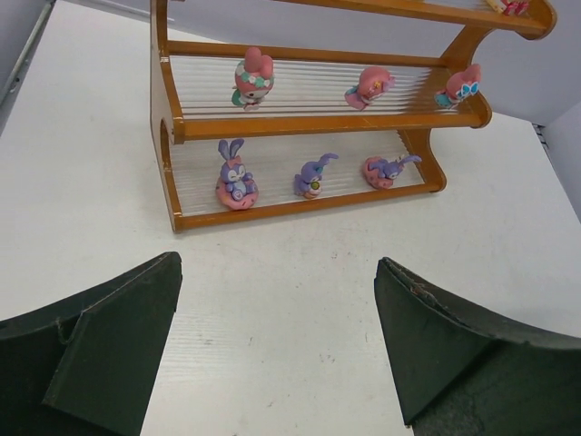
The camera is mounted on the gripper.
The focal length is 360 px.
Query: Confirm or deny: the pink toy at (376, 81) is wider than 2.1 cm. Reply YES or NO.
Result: YES
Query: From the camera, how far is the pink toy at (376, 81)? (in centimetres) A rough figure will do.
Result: 43 cm
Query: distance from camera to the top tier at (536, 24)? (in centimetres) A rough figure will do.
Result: 46 cm
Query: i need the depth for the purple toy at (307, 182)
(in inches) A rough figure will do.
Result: 21 in
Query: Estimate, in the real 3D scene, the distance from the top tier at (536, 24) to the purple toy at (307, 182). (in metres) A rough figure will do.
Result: 0.36 m
